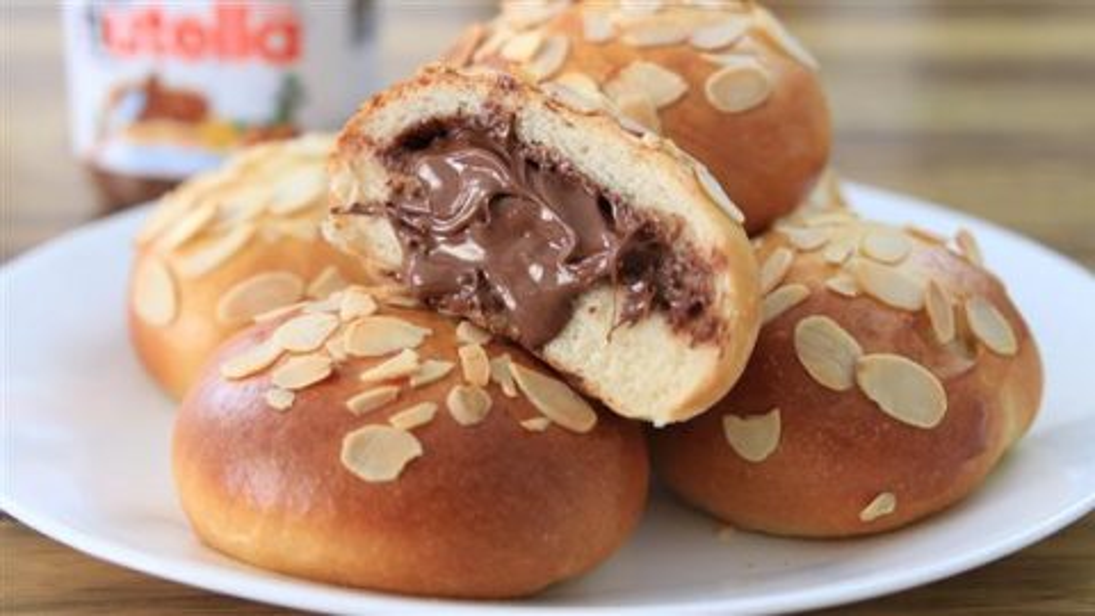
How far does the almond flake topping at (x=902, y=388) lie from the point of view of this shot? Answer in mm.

495 mm from the camera.

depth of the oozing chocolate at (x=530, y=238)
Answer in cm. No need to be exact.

It's roughly 49 cm from the lens.

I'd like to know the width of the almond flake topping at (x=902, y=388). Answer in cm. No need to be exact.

Just about 1 cm.

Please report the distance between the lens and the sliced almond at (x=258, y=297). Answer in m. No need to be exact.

Close to 0.55 m.

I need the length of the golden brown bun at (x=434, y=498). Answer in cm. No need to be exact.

Approximately 8 cm.

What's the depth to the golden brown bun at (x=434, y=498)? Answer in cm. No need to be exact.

Depth: 46 cm.

